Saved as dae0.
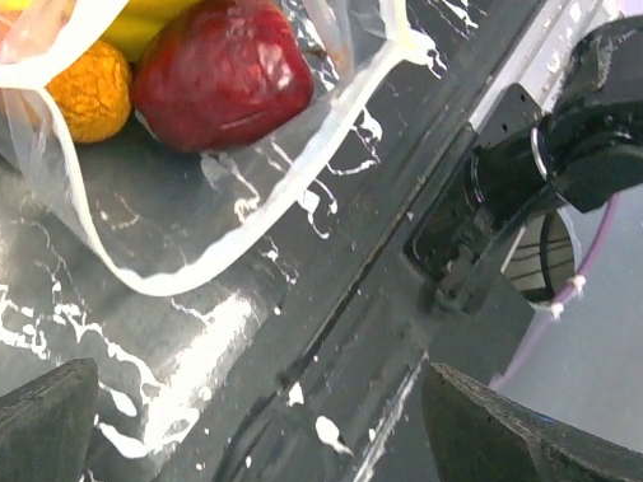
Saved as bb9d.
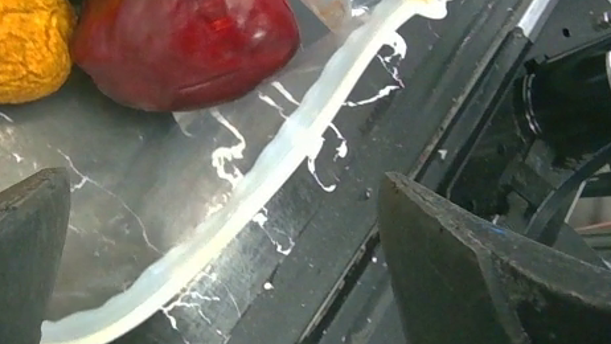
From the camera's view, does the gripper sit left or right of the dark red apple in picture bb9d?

right

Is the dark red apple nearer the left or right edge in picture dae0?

left

